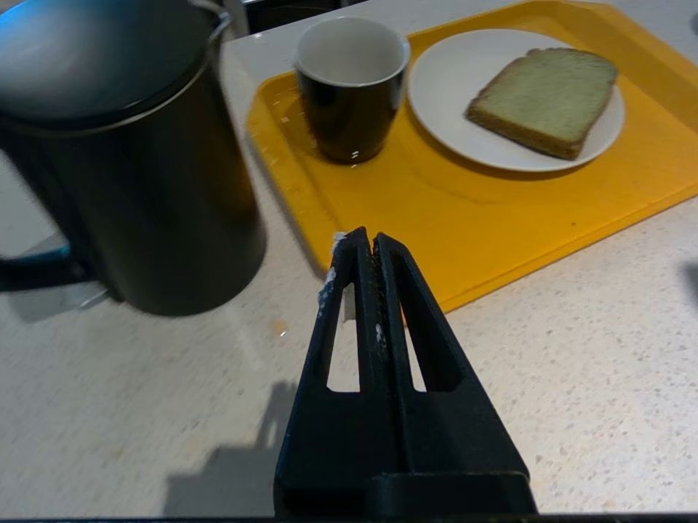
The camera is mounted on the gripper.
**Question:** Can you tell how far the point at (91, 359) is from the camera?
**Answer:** around 258 mm

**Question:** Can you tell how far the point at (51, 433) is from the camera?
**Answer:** around 234 mm

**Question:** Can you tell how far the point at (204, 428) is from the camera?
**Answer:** around 246 mm

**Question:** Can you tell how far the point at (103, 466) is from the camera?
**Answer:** around 229 mm

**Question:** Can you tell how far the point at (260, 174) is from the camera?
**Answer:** around 361 mm

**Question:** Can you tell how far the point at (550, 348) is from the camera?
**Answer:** around 315 mm

